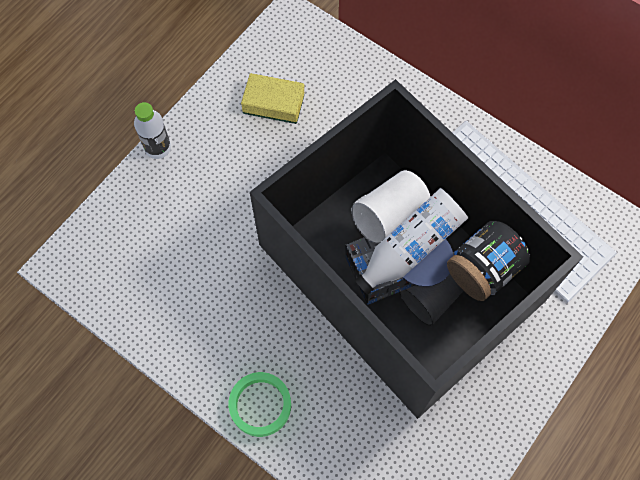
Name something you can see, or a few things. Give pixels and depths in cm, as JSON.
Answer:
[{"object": "bottle", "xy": [412, 240], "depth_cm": 121.9}]

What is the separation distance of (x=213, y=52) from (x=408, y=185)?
129.1cm

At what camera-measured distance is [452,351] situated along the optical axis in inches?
53.91

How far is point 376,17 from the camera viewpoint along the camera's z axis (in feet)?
6.240

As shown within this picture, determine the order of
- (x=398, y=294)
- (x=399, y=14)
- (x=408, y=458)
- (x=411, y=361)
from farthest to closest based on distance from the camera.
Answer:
(x=399, y=14) > (x=398, y=294) > (x=408, y=458) > (x=411, y=361)

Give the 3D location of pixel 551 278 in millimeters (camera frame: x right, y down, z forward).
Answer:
(333, 55, 1187)

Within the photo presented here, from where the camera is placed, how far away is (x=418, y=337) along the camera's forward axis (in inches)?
54.25

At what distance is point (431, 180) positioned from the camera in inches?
55.98

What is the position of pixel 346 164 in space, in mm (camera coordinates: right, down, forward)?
(45, -129, 1408)

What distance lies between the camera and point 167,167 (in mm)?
1497

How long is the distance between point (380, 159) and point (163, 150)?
15.43 inches

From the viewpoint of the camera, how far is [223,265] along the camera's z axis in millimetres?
1428

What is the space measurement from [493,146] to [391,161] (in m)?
0.187

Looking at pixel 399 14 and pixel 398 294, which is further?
pixel 399 14

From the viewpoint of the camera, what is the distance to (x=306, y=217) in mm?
1458

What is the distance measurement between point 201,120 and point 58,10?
1167mm

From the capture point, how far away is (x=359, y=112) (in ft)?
4.224

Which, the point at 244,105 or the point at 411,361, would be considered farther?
the point at 244,105
